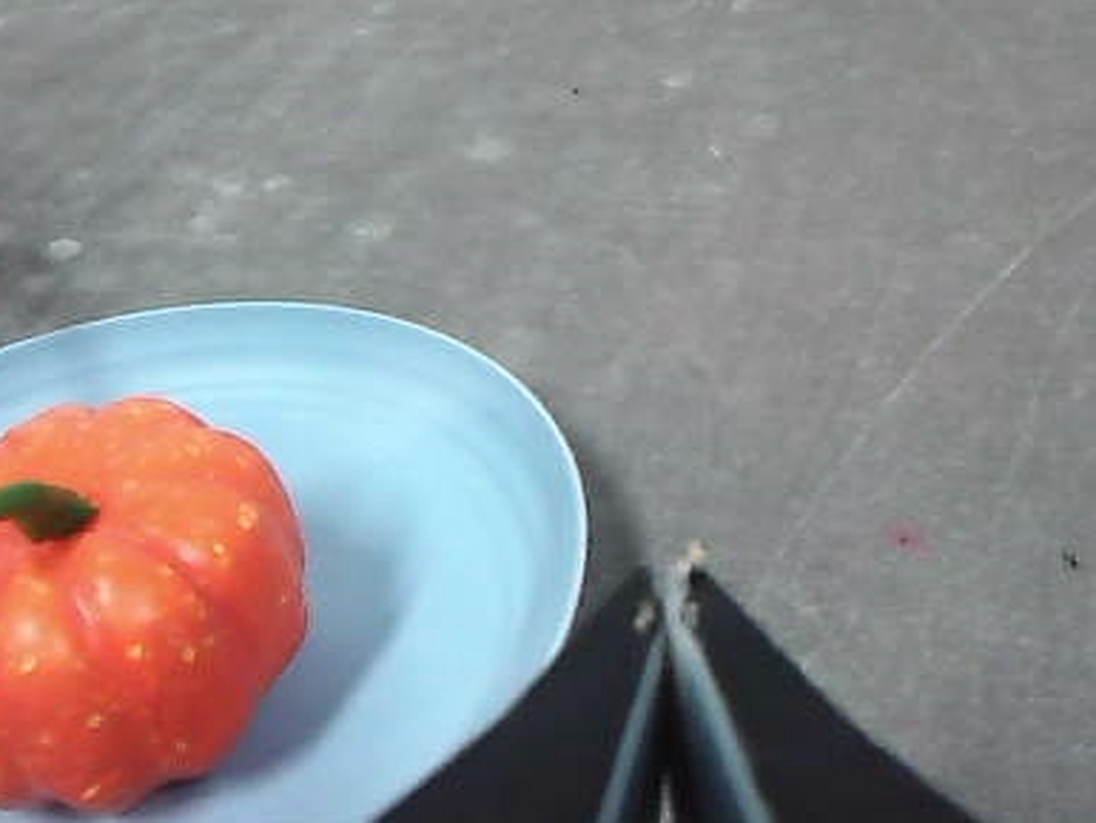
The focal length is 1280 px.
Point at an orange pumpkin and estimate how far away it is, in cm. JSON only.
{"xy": [72, 605], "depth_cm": 22.2}
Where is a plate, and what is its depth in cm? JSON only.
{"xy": [428, 471], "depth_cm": 31.9}
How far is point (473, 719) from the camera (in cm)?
25.8
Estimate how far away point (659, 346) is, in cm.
36.3
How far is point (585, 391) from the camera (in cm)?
35.0
